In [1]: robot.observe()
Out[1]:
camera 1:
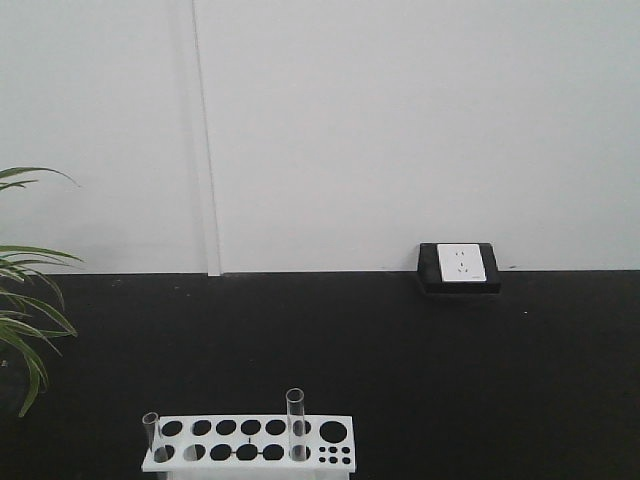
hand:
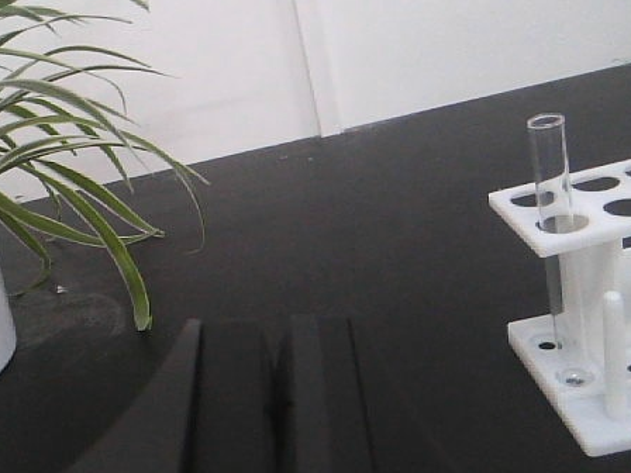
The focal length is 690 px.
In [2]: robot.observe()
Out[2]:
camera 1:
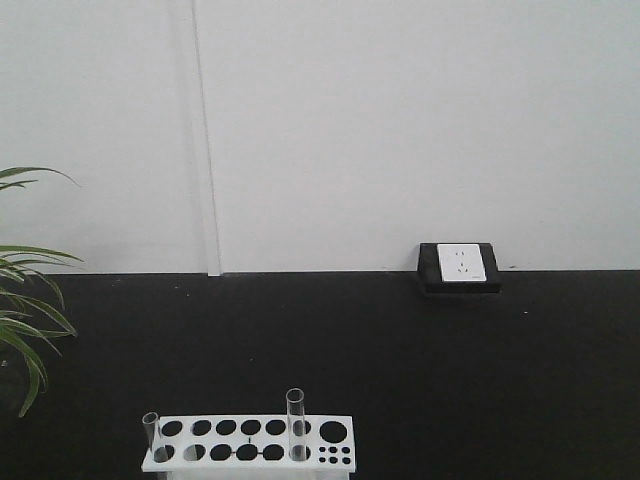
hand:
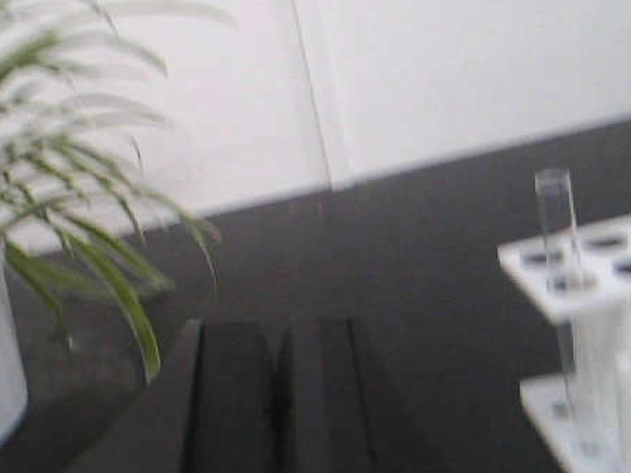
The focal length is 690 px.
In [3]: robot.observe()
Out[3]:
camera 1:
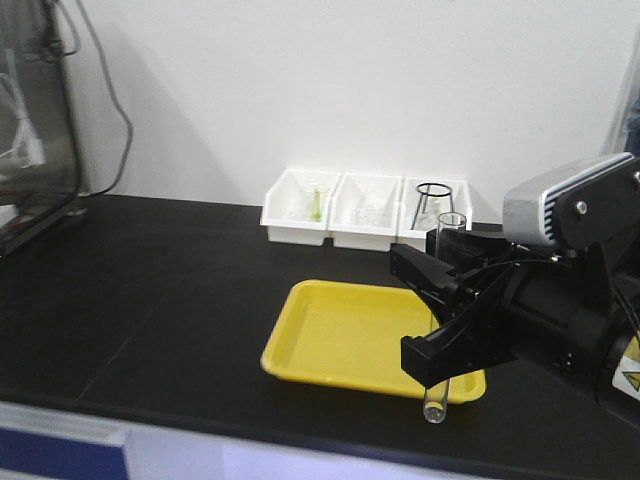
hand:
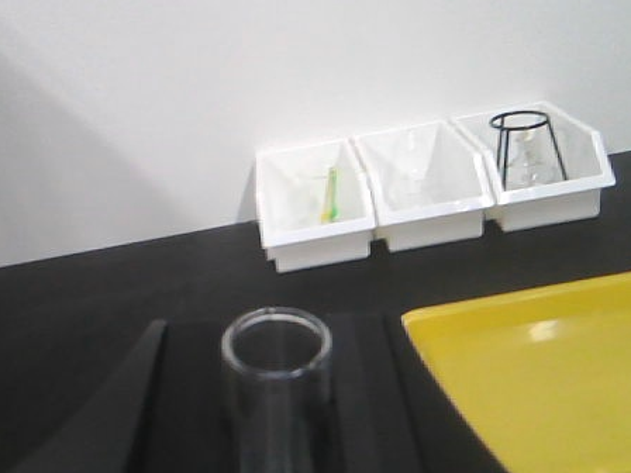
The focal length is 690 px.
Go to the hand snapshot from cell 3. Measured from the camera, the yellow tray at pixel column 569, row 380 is 0.682 m away.
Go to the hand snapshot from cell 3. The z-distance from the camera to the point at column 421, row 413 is 0.092 m.
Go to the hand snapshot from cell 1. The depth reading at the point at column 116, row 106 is 0.821 m.
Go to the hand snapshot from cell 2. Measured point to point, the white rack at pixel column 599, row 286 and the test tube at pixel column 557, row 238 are 0.030 m apart.
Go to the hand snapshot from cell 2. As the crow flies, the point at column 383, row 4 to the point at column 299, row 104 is 0.153 m.
